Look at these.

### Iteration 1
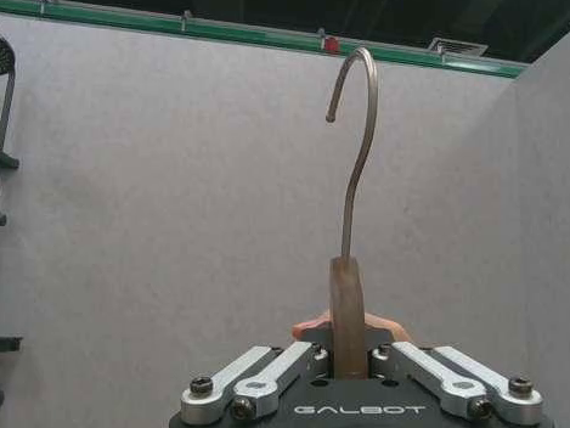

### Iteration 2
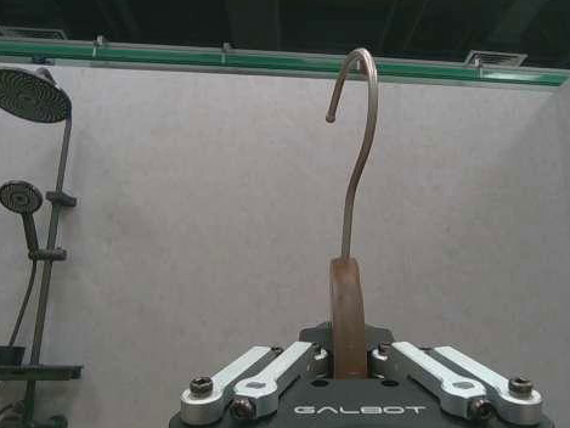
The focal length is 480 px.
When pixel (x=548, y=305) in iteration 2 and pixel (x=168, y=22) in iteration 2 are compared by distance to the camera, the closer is pixel (x=548, y=305) in iteration 2.
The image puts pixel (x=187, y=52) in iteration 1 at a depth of 1.73 m.
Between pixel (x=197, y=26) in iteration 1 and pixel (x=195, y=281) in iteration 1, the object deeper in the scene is pixel (x=197, y=26) in iteration 1.
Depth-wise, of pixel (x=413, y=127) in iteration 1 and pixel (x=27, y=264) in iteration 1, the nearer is pixel (x=27, y=264) in iteration 1.
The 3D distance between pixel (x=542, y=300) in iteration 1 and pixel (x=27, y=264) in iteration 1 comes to 1.70 m.
